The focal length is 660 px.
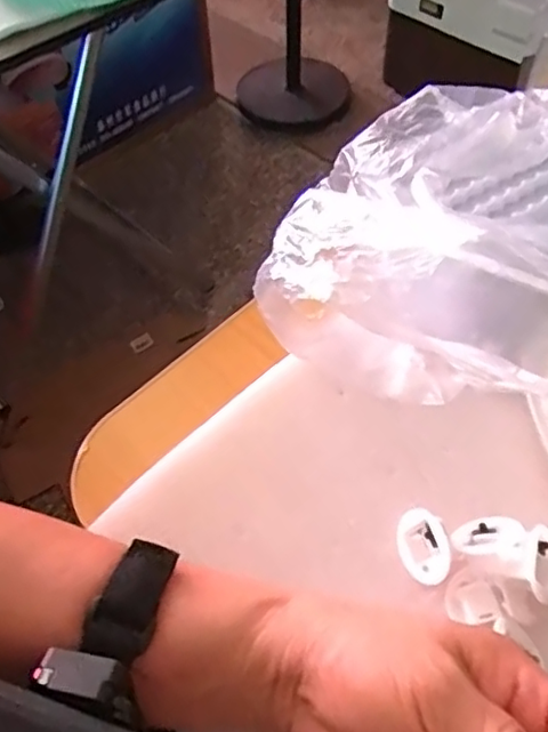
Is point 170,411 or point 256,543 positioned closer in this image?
point 256,543

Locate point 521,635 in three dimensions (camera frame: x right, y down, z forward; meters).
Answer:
(0.109, 0.118, 0.306)

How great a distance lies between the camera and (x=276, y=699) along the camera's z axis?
10.57 inches

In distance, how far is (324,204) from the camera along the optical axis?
0.323 m

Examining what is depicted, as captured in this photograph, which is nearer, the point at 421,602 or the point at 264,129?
the point at 421,602

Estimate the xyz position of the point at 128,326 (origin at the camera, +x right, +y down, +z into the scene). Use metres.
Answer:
(-0.317, -0.088, 1.413)

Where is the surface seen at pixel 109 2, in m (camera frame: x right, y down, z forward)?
(-0.181, -0.399, 0.681)

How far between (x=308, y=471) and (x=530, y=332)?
155 mm

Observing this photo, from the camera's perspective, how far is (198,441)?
35.6cm

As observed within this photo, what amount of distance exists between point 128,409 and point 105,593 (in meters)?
0.143

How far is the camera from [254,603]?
0.919 ft

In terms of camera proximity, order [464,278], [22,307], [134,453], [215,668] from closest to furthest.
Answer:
[215,668] → [464,278] → [134,453] → [22,307]

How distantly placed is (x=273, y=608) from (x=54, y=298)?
1200 millimetres

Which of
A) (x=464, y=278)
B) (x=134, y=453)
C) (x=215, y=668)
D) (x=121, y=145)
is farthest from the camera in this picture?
(x=121, y=145)

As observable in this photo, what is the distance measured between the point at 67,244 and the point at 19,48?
0.705 meters

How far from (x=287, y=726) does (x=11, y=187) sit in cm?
143.4

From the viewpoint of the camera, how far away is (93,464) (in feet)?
1.269

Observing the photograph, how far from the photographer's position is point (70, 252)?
1.350 m

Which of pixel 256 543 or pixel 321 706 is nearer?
pixel 321 706

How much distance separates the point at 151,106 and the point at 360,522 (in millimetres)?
1437

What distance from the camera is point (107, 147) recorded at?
157.4 cm

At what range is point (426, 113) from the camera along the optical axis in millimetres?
353

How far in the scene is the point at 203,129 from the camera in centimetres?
158.8
